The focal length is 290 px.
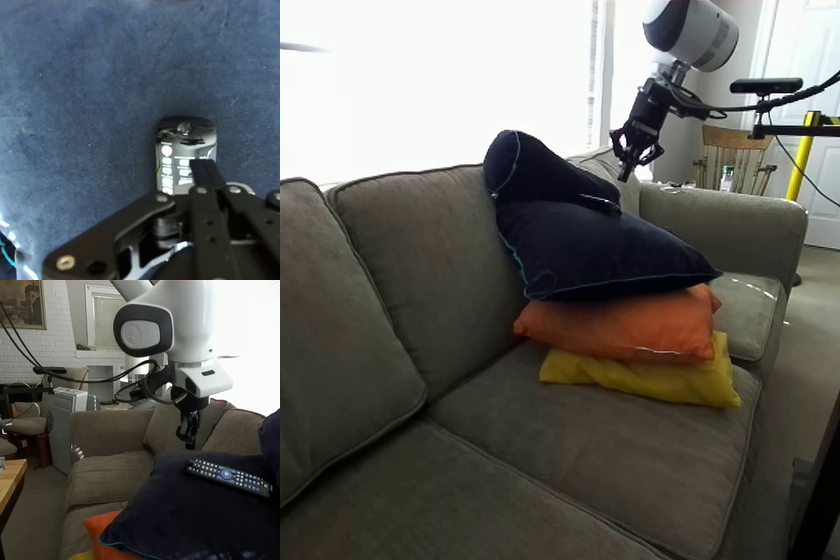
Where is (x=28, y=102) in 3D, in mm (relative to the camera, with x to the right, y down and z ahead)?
(-90, -30, 233)

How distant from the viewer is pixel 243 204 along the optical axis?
4.51 inches

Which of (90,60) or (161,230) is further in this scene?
(90,60)

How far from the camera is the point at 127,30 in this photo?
233 millimetres

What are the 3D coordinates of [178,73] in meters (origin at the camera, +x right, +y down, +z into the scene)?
(0.032, -0.056, 0.240)

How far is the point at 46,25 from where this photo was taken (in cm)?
22.5

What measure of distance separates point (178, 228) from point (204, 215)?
1.05 inches

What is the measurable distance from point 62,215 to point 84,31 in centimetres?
16.2

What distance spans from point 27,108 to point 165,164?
0.120 m

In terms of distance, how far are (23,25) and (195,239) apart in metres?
0.209

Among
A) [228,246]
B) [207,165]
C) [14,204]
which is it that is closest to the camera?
[228,246]

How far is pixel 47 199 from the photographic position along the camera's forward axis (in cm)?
26.0

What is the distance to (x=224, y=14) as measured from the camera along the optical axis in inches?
9.66

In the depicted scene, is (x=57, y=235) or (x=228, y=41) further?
(x=57, y=235)

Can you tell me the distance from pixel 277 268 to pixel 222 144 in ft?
0.604

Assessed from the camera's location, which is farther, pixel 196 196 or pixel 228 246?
pixel 196 196

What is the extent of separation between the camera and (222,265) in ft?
0.241

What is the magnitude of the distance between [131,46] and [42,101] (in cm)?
8.4

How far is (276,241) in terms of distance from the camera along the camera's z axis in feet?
0.281

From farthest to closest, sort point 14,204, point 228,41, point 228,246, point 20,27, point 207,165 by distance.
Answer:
point 14,204
point 228,41
point 20,27
point 207,165
point 228,246

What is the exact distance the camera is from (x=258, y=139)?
0.265 metres

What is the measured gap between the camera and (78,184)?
0.827 ft

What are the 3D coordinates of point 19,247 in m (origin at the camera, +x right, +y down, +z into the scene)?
(-0.127, 0.113, 0.304)
